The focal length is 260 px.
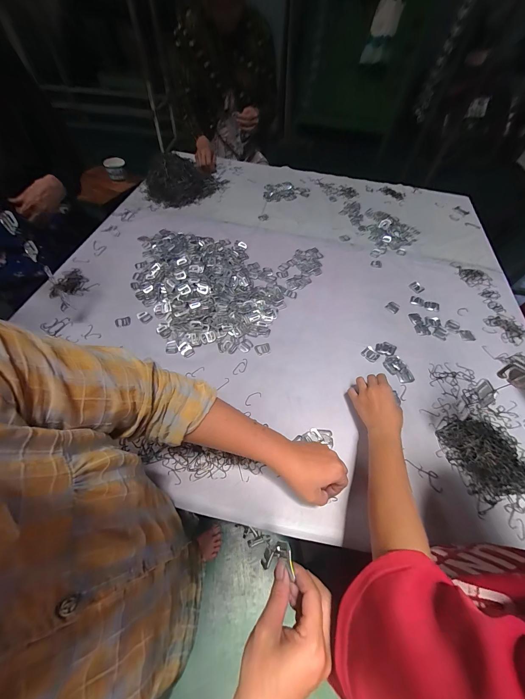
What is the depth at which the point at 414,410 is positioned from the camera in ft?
1.736

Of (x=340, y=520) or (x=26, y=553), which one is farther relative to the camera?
(x=340, y=520)

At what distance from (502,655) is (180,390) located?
0.321 meters

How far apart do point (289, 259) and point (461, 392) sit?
20.80 inches

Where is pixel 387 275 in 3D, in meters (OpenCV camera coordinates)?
(0.356, -0.209, 0.750)

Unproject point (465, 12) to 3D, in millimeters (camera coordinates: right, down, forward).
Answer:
(849, -1407, 1102)

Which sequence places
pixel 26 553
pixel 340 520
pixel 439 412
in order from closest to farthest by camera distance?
pixel 26 553 → pixel 340 520 → pixel 439 412

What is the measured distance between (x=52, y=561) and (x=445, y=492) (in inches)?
21.34

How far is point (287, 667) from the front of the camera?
0.221 metres

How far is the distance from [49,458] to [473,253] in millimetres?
1087

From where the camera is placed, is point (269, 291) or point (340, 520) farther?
point (269, 291)

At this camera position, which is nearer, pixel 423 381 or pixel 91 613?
pixel 91 613

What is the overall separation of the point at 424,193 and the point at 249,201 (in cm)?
70.0

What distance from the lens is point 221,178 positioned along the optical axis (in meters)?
1.001

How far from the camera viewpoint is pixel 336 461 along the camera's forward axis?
37.4 centimetres

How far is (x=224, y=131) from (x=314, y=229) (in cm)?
69.3

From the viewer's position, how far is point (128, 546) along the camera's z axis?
23.3cm

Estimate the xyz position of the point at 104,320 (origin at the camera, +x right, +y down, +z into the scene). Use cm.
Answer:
(-35.5, -6.4, 59.1)

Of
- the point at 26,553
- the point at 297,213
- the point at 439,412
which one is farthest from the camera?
the point at 297,213

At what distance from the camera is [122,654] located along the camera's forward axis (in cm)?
19.9

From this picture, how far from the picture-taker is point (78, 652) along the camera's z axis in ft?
0.578

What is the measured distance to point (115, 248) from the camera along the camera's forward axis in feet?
2.430

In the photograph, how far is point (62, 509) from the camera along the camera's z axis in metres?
0.199
